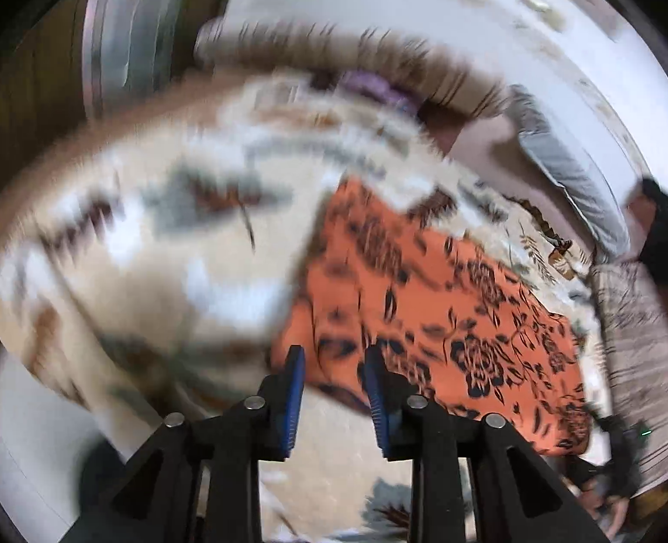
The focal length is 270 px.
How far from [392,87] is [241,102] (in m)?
0.34

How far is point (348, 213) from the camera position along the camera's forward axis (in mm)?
279

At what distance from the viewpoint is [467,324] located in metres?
0.26

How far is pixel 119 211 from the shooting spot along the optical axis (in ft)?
0.65

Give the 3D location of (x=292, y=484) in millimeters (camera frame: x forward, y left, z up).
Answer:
(143, 30, -152)

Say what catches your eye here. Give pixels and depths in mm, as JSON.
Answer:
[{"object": "leaf-patterned blanket", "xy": [169, 255], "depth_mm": 198}]

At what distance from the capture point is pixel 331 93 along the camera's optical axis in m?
0.52

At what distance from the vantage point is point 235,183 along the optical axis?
10.83 inches

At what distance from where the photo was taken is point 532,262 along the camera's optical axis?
0.45m

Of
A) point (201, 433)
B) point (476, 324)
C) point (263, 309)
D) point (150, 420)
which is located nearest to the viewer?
point (201, 433)

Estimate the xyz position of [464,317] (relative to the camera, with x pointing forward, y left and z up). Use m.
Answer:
(0.261, -0.143, -0.049)

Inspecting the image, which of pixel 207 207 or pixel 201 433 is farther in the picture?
pixel 207 207

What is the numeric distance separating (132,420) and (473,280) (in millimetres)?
376

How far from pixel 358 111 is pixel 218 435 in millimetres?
621

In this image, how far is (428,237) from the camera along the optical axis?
315mm

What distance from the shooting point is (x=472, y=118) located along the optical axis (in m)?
0.53

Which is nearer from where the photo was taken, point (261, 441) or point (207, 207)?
point (261, 441)

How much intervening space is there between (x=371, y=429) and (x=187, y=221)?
24.3 cm
